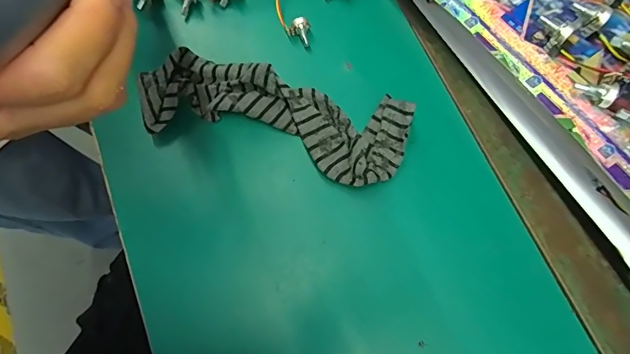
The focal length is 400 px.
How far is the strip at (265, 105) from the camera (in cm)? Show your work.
Opposite edges: (137, 80), (404, 149)
Physical span ≈ 23.0 cm
Span in the image = √((404 - 137)² + (149 - 80)²) = 276 px
Distance from the camera = focal length · physical span / span in the image = 400 · 23.0 / 276 = 33.3 cm
